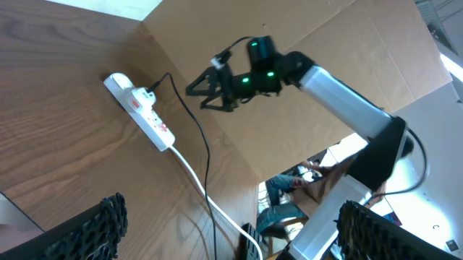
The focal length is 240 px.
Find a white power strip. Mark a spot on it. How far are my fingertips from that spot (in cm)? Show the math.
Where the fingertips would meet: pixel (230, 213), depth ≈ 9.5 cm
White power strip: pixel (137, 100), depth ≈ 51.1 cm
Ahead = object depth - fingertip depth = 51.1 - 9.5 = 41.6 cm
Right of the fingertips ≈ -20.7 cm
Down from the fingertips ≈ -9.8 cm
Total distance = √(ahead² + right² + down²) = √(41.6² + (-20.7)² + (-9.8)²) = 47.5 cm
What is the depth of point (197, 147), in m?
0.730
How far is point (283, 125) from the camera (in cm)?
94.4
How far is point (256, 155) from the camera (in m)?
1.012
